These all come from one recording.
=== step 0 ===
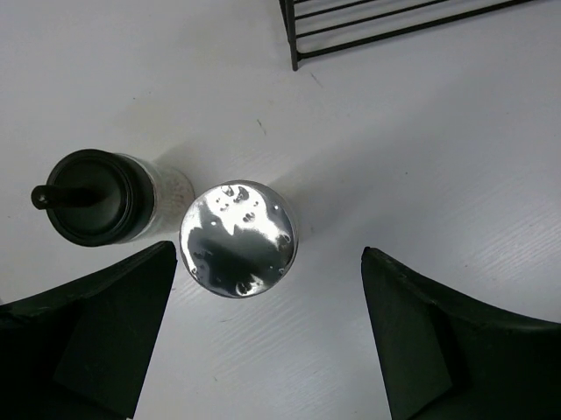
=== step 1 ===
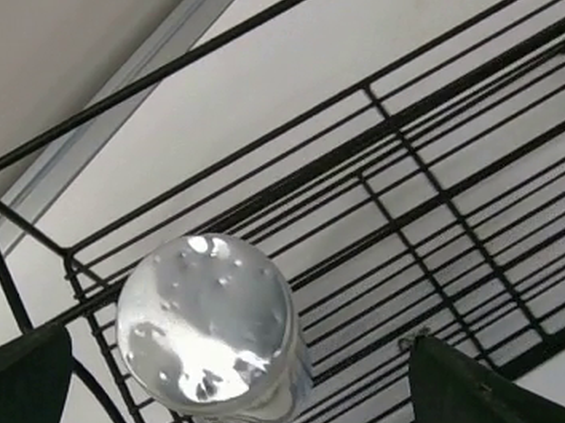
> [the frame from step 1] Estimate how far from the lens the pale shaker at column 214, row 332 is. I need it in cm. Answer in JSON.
{"result_cm": 19.8}
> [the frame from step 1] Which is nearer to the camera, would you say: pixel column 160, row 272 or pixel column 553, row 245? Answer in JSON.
{"result": "pixel column 160, row 272"}
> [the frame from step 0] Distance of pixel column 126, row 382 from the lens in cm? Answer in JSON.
{"result_cm": 10.5}
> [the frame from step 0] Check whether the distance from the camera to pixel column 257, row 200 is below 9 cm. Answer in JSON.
{"result": false}
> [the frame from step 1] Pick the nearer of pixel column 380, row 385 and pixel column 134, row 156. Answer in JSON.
{"result": "pixel column 380, row 385"}
